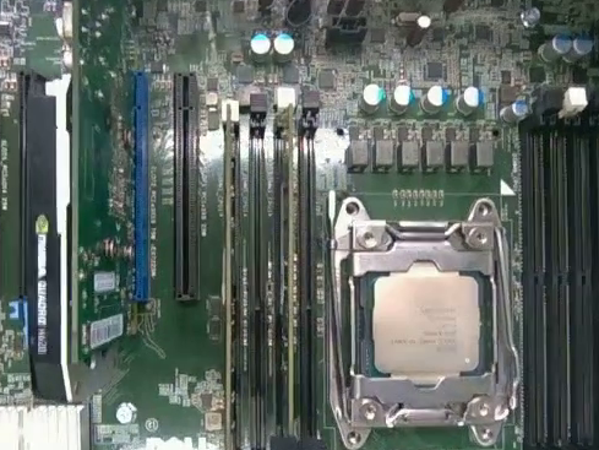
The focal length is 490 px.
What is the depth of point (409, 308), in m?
0.194
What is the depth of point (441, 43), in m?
0.203
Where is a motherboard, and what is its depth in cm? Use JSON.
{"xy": [201, 216], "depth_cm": 19.9}
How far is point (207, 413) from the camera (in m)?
0.198
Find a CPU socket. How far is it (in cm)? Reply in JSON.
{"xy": [419, 332], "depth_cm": 19.4}
